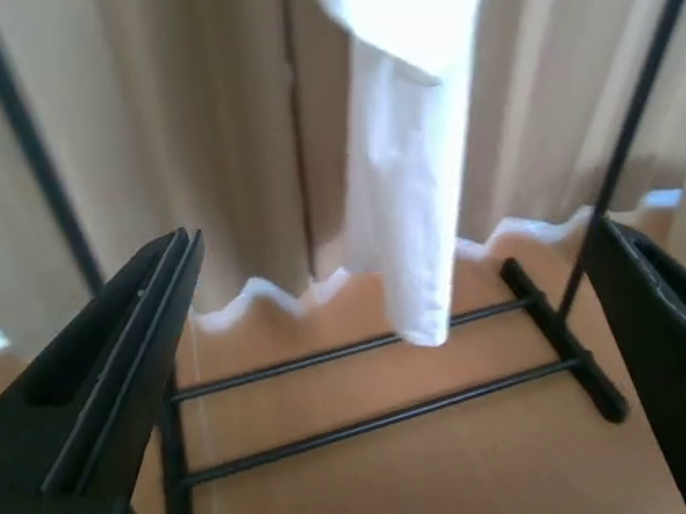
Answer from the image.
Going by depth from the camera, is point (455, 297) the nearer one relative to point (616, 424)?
No.
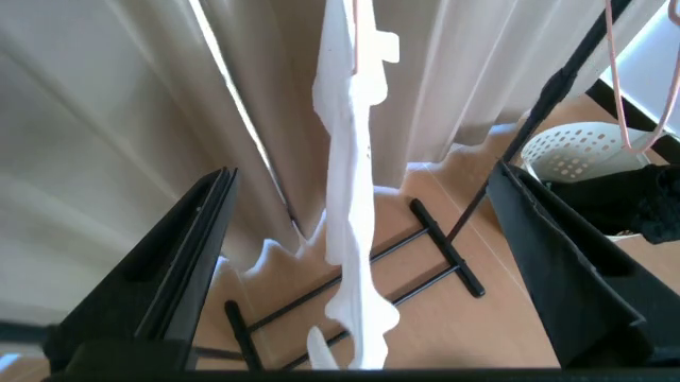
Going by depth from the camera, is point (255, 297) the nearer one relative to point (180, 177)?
No.
